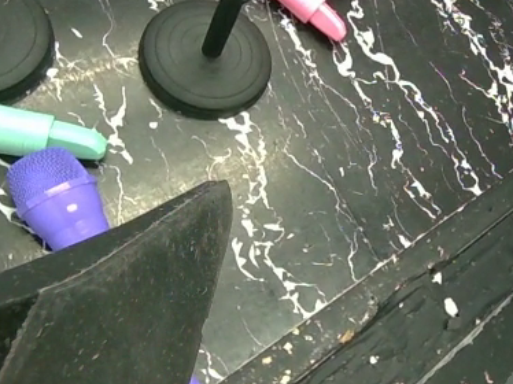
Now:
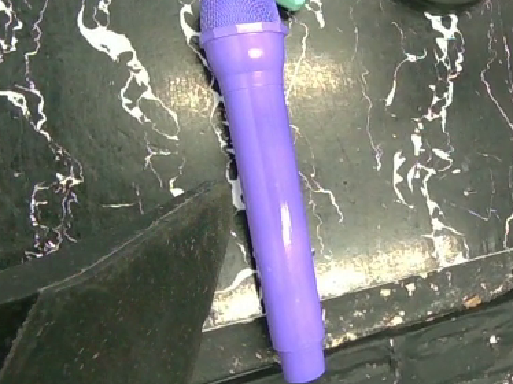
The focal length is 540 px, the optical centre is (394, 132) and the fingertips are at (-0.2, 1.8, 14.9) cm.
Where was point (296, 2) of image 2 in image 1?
[98, 151]
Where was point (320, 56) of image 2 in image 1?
[138, 187]
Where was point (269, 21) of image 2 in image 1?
[75, 177]
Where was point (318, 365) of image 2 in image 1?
out of view
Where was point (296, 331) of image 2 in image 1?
out of view
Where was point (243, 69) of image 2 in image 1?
[66, 224]
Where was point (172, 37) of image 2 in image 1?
out of view
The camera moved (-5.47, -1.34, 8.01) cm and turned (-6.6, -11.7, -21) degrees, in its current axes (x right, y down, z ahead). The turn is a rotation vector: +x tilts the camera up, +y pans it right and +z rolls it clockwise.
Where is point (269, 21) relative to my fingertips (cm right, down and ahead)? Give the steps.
Match in image 1: (75, 177)
Lens distortion: too large to triangulate
Depth by eye ~ 30.0 cm
Right of the camera = (x - centre x) * depth / focal length = (269 - 394) * 30.0 / 540 = -6.9 cm
Down from the camera = (y - centre y) * depth / focal length = (21 - 132) * 30.0 / 540 = -6.2 cm
From the fingertips = (right, down, depth) - fingertips = (-6.9, -6.2, 30.0) - (-0.2, 1.8, 14.9) = (-6.7, -8.0, 15.1) cm
Between the fingers? no
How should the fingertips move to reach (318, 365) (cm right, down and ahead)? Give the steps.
Match in image 1: out of view, so can't triangulate
Depth by eye ~ 31.0 cm
Right of the camera = (x - centre x) * depth / focal length = (318 - 394) * 31.0 / 540 = -4.4 cm
Down from the camera = (y - centre y) * depth / focal length = (365 - 132) * 31.0 / 540 = 13.4 cm
From the fingertips = (right, down, depth) - fingertips = (-4.4, 13.4, 31.0) - (-0.2, 1.8, 14.9) = (-4.2, 11.6, 16.1) cm
Between the fingers? no
